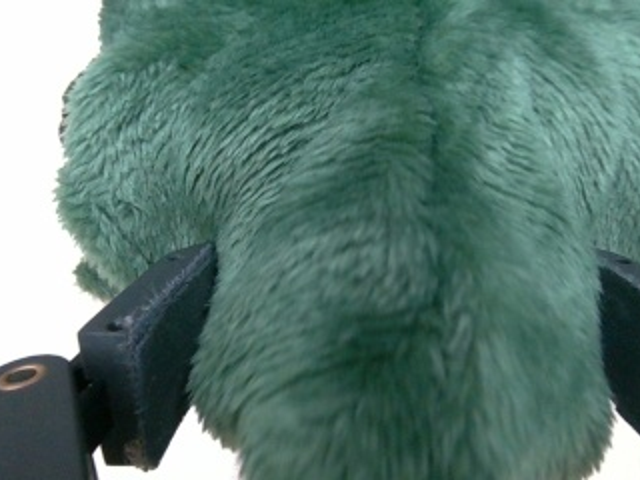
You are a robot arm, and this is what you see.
Operator: How far back from the lens is the surface at (441, 319)? (Unit: cm) Reply in plain English.
Robot: Relative to the camera, the surface at (441, 319) sits at a depth of 6.3 cm.
Operator: How far back from the lens is the surface at (151, 439)? (Unit: cm) Reply in plain English.
Robot: Relative to the camera, the surface at (151, 439) sits at a depth of 7.2 cm.
Operator: How far back from the lens is the surface at (115, 379)? (Unit: cm) Reply in plain English.
Robot: Relative to the camera, the surface at (115, 379) sits at a depth of 6.8 cm.
Operator: How far back from the lens is the surface at (101, 203)? (Unit: cm) Reply in plain English.
Robot: Relative to the camera, the surface at (101, 203) sits at a depth of 10.2 cm.
Operator: How far back from the lens is the surface at (113, 257)? (Unit: cm) Reply in plain English.
Robot: Relative to the camera, the surface at (113, 257) sits at a depth of 10.3 cm.
Operator: How far back from the lens is the surface at (631, 323)? (Unit: cm) Reply in plain English.
Robot: Relative to the camera, the surface at (631, 323) sits at a depth of 7.2 cm.
Operator: Checking: how far is the surface at (101, 203) from the surface at (441, 319)? (Unit: cm) Reply in plain English.
Robot: A string stretched from the surface at (101, 203) to the surface at (441, 319) would measure 8.0 cm.
Operator: How far does the surface at (17, 225) lie from the point of view of this shot? (Unit: cm) Reply in plain English.
Robot: From the viewpoint of this photo, the surface at (17, 225) is 14.3 cm away.
